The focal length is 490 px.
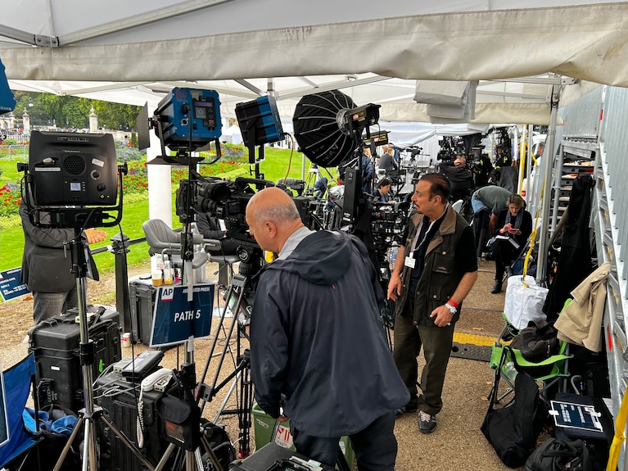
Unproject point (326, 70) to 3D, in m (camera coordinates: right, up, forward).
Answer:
(0.04, 0.57, 1.70)

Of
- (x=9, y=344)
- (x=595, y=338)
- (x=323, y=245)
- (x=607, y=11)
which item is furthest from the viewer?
(x=9, y=344)

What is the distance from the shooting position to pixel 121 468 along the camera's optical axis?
8.73 feet

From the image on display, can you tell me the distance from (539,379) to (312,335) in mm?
2201

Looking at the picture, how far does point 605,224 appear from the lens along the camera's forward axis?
358 cm

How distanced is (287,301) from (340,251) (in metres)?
0.28

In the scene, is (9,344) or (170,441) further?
(9,344)

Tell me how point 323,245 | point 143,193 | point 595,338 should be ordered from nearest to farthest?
point 323,245 → point 595,338 → point 143,193

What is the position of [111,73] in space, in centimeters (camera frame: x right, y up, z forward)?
(-82, 66, 200)

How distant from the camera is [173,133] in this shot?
273 centimetres

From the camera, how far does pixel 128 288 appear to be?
16.3ft

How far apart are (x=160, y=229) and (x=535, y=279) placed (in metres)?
4.39

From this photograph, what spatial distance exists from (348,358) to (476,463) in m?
1.76

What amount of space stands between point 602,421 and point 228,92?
4.12 m

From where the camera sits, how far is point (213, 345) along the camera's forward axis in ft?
8.89

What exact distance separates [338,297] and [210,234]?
175 inches

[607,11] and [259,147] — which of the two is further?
[259,147]

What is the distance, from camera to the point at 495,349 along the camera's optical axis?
3810mm

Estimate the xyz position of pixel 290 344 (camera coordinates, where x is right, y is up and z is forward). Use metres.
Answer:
(-0.09, -0.43, 1.96)

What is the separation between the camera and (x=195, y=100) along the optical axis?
2720 mm

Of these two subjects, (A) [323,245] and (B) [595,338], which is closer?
(A) [323,245]

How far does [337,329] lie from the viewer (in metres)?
1.90

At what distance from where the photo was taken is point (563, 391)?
3.42 meters
